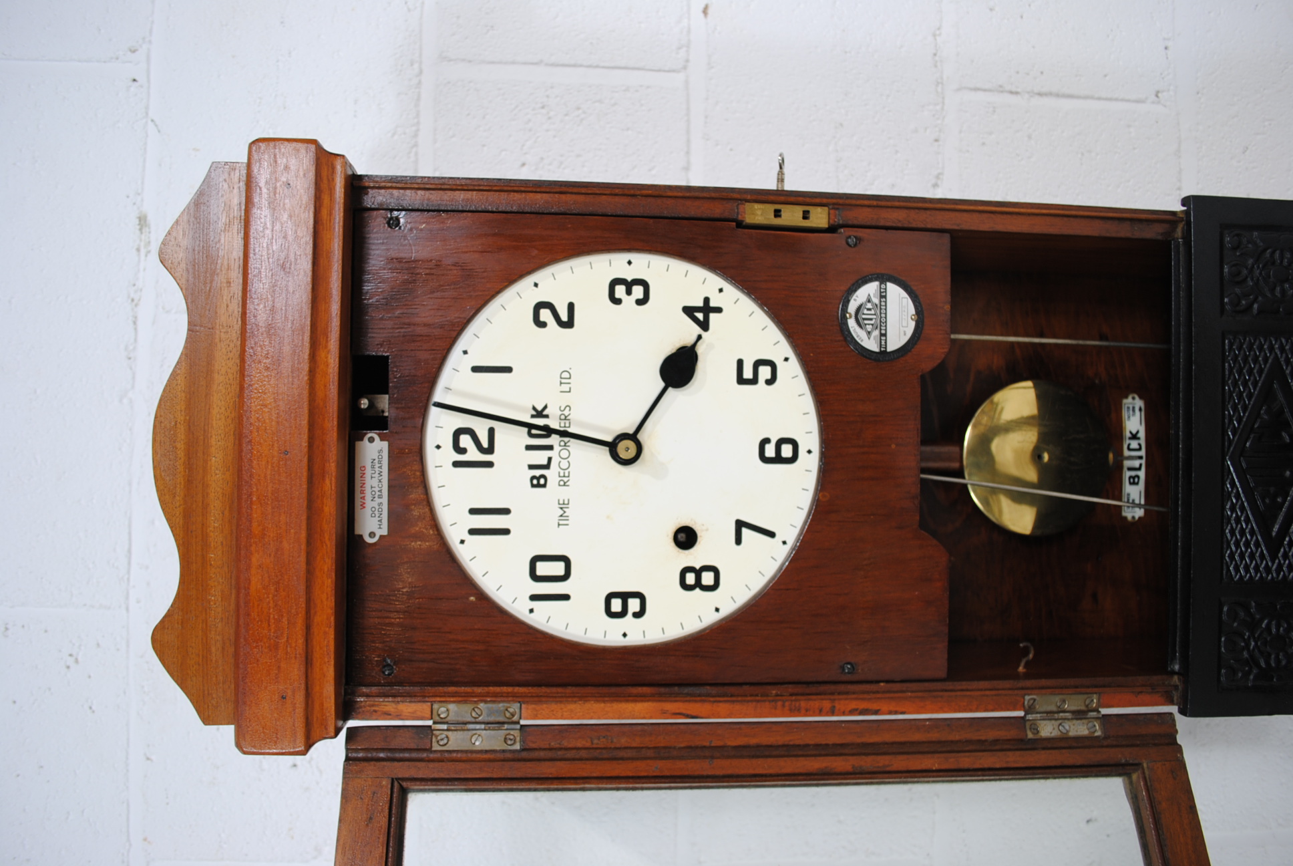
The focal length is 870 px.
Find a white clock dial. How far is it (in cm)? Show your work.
Pixel: (621, 457)
Endpoints: (427, 469), (819, 426)
Size in pixels = sqrt((819 - 427)**2 + (469 - 426)**2) = 394 px
True size ~ 24.7 cm
Depth = focal length * true size / size in pixels = 870 * 24.7 / 394 = 54.5 cm
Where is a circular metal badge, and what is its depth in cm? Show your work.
Pixel: (881, 317)
Endpoints: (865, 276), (896, 357)
Size in pixels = sqrt((896 - 865)**2 + (357 - 276)**2) = 87 px
True size ~ 5.6 cm
Depth = focal length * true size / size in pixels = 870 * 5.6 / 87 = 56.0 cm
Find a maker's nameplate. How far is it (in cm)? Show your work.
Pixel: (1133, 456)
Endpoints: (1133, 393), (1133, 519)
Size in pixels = 519 - 393 = 126 px
True size ~ 9.7 cm
Depth = focal length * true size / size in pixels = 870 * 9.7 / 126 = 67.0 cm
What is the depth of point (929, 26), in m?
0.72
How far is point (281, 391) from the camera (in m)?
0.51
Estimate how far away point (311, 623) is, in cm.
50.7
